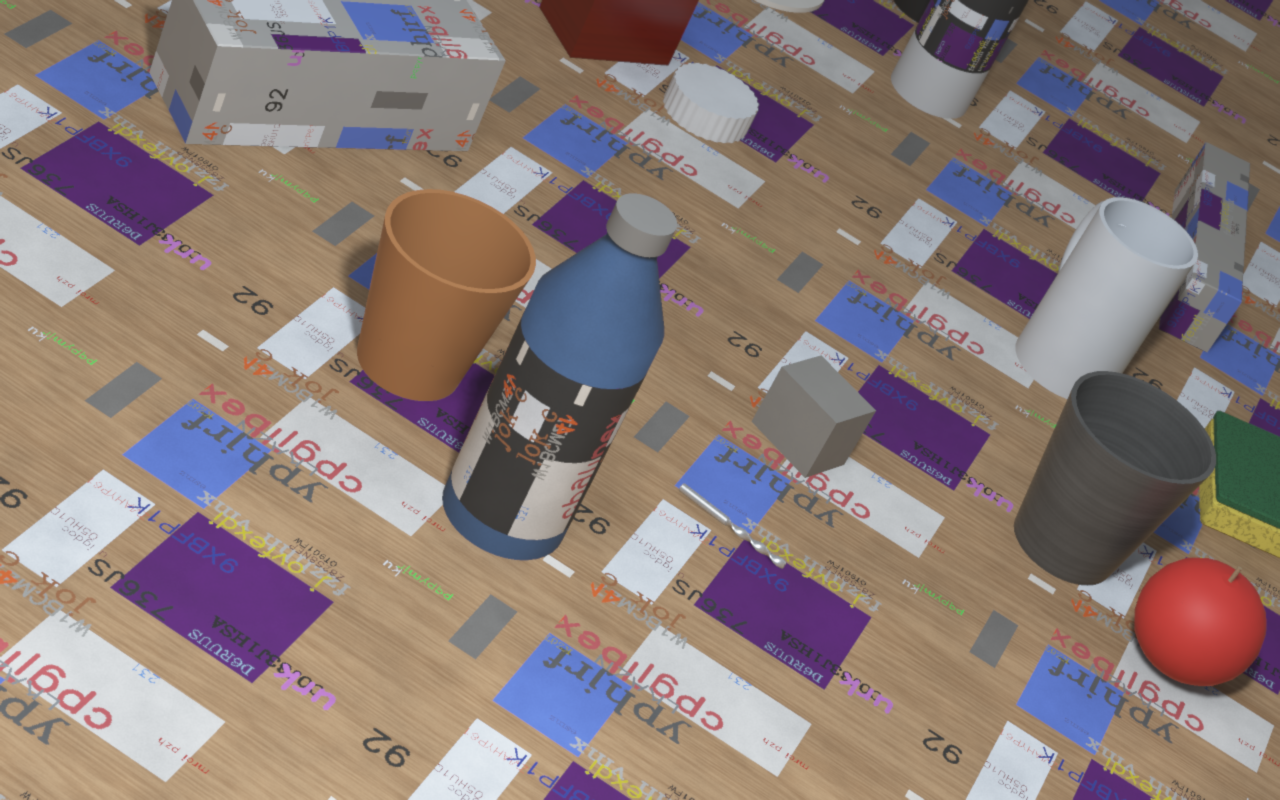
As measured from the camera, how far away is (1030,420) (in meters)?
1.481

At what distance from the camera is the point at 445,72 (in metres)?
1.412

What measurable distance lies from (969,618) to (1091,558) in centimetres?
9.0

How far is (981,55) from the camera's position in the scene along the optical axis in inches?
66.85

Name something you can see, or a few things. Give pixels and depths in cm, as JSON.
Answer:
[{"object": "mug", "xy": [1105, 293], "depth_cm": 146.9}]

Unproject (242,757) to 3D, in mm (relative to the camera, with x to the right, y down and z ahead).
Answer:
(-171, 154, 1050)

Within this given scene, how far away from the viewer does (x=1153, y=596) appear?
1.320 m

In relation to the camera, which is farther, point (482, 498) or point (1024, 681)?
point (1024, 681)

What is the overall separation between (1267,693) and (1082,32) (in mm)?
721

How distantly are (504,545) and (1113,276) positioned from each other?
18.08 inches

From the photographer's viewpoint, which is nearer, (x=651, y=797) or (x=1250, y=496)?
(x=651, y=797)

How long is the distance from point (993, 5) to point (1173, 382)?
29.4 centimetres

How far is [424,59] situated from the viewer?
1.398m

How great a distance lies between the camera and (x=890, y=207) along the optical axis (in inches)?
63.30

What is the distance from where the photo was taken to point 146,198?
1.315 m

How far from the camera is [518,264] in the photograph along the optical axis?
1.265 m

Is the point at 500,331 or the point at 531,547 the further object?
the point at 500,331

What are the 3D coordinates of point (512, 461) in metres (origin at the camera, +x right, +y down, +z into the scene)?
(-0.061, 0.030, 1.173)
